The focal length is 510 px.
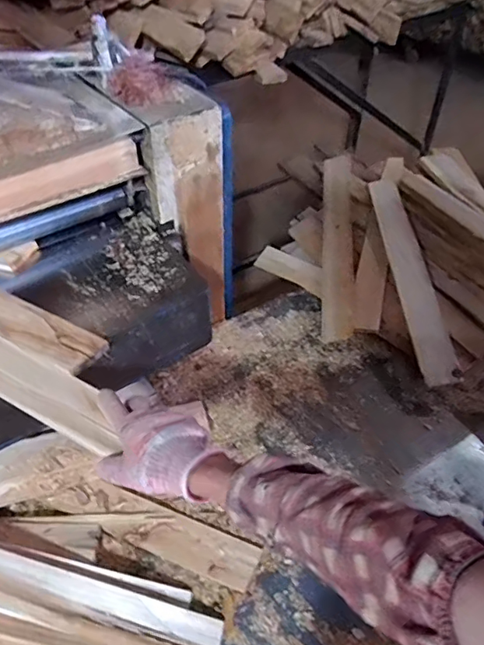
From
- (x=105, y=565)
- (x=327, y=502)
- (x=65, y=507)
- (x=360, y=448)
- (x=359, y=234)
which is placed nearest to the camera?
(x=327, y=502)

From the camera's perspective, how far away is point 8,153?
2.266 feet

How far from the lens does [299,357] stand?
101.9 centimetres

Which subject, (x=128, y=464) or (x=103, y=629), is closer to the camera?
(x=128, y=464)

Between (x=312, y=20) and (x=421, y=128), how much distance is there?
116.2 centimetres

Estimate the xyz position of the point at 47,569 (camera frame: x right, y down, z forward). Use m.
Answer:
(-0.261, 0.333, 0.653)

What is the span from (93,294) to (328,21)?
1167mm

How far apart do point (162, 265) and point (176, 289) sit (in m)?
0.062

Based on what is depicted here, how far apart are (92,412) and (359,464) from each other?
47.4 cm

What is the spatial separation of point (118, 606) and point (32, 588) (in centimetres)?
11.4

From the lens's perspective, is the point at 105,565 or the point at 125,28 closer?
the point at 105,565

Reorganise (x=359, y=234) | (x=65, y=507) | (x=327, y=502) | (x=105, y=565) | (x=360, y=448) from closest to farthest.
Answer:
(x=327, y=502)
(x=105, y=565)
(x=65, y=507)
(x=360, y=448)
(x=359, y=234)

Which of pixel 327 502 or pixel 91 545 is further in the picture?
pixel 91 545

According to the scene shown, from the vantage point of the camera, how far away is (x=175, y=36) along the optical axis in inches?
47.44

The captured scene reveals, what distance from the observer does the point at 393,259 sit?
1.072 meters

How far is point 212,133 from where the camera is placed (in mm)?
824

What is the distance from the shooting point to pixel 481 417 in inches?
36.21

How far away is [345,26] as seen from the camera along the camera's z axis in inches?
59.39

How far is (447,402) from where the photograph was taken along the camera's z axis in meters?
0.934

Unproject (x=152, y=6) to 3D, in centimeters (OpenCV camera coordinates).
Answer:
(-20.2, -70.8, 121.3)

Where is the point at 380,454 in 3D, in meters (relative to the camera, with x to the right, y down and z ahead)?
(0.237, 0.229, 0.862)

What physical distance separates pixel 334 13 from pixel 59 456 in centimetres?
136.7

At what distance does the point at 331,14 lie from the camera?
147.6 cm
